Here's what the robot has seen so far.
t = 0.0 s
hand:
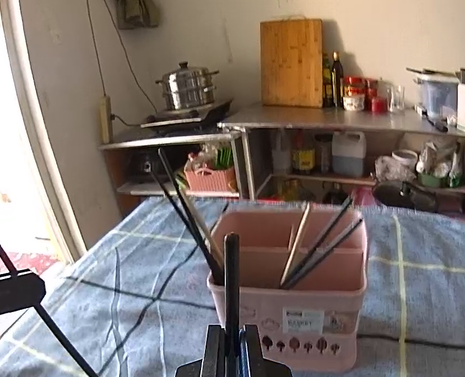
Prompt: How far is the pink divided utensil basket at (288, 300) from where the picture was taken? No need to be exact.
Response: 0.28 m or so.

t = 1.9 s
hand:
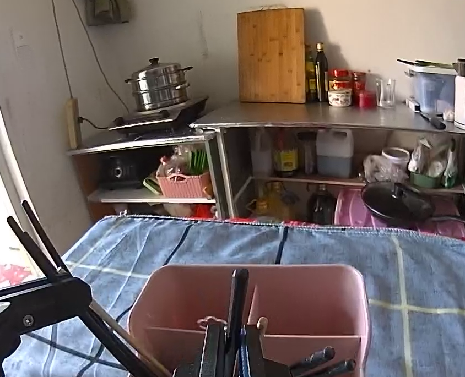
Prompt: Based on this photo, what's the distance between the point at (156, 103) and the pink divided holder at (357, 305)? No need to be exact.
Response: Around 1.33 m.

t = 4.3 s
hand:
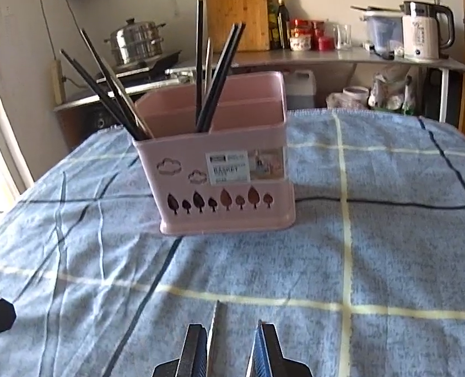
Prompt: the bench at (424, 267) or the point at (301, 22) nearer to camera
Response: Pretty sure it's the bench at (424, 267).

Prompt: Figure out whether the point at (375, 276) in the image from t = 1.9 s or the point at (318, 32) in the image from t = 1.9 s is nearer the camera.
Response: Looks like the point at (375, 276) in the image from t = 1.9 s.

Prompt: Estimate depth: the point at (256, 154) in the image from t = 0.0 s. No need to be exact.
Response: Somewhere near 1.48 m.

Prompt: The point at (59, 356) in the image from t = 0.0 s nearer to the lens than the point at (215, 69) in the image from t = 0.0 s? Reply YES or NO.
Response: YES

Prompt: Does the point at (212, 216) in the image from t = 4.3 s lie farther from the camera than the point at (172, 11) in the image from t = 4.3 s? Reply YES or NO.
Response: NO

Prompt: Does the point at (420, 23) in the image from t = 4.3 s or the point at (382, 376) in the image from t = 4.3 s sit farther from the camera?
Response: The point at (420, 23) in the image from t = 4.3 s is farther.

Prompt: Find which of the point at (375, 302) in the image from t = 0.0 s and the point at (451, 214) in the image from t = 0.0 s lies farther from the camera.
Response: I'd go with the point at (451, 214) in the image from t = 0.0 s.

